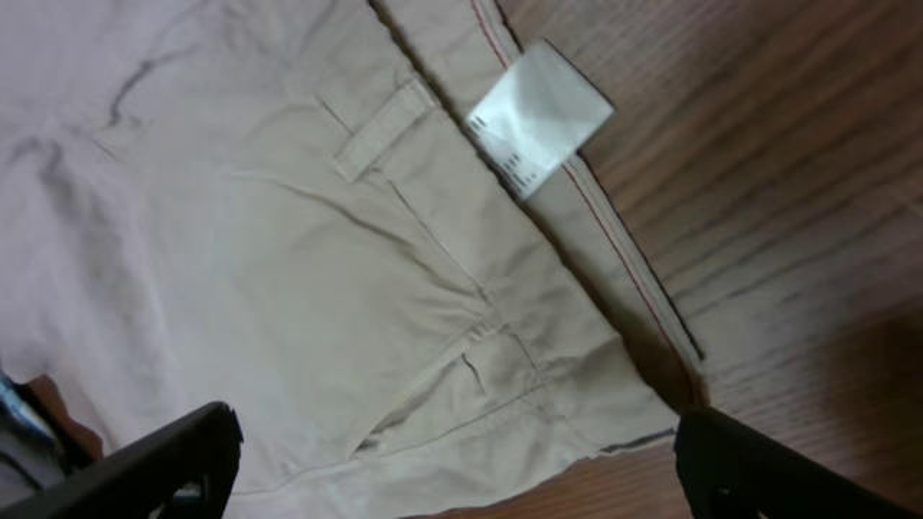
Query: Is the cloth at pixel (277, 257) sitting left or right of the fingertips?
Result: left
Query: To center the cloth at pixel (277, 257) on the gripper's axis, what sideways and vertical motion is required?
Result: 9.9cm to the left, then 3.4cm down
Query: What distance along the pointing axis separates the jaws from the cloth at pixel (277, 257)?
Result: 15.9cm
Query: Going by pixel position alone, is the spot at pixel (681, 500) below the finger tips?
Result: yes
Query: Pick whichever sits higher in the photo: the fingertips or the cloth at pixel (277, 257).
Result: the cloth at pixel (277, 257)
